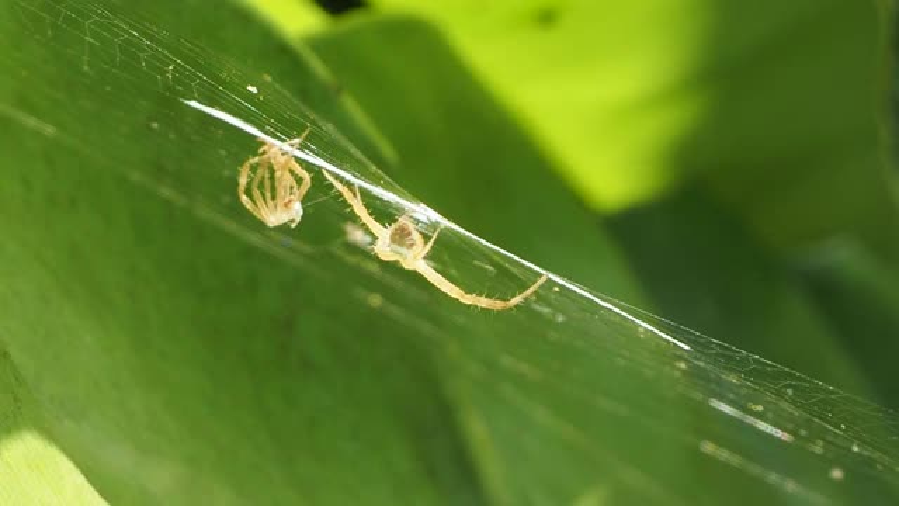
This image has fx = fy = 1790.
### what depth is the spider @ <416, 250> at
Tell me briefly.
From the lens, the spider @ <416, 250> is about 6.2 inches away.

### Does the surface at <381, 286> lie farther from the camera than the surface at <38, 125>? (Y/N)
Y

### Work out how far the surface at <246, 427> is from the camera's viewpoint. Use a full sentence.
From the look of it, the surface at <246, 427> is 7.0 inches from the camera.

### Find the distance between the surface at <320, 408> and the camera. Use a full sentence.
In camera coordinates, the surface at <320, 408> has a depth of 7.5 inches.

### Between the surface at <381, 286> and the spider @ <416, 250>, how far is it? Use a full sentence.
The straight-line distance between the spider @ <416, 250> and the surface at <381, 286> is 1.9 inches.

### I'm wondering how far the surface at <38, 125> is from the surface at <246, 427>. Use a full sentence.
Measured point to point, the surface at <246, 427> and the surface at <38, 125> are 1.5 inches apart.

